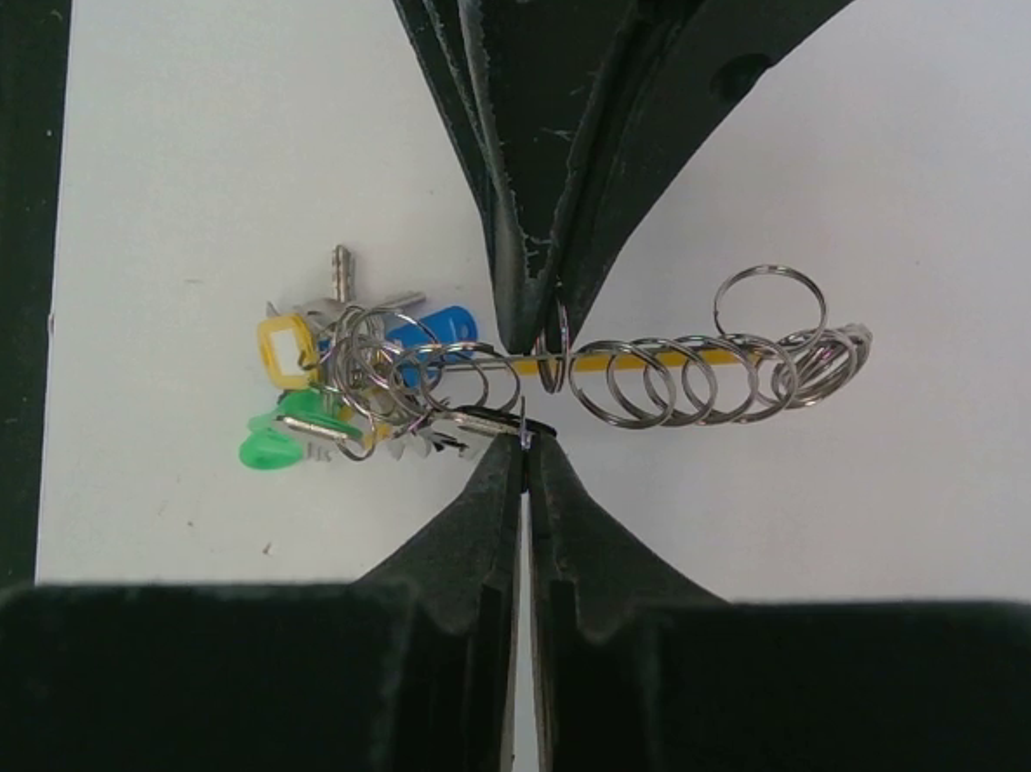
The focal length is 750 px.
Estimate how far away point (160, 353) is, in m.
0.245
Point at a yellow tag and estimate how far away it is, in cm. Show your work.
Position in the image: (277, 326)
Edge pixels: (282, 315), (295, 389)
Apparent size = sqrt((295 - 282)**2 + (389 - 315)**2) = 75 px
True size ~ 2.5 cm
Depth = focal length * true size / apparent size = 750 * 2.5 / 75 = 25.0 cm
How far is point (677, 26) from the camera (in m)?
0.086
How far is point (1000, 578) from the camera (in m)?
0.458
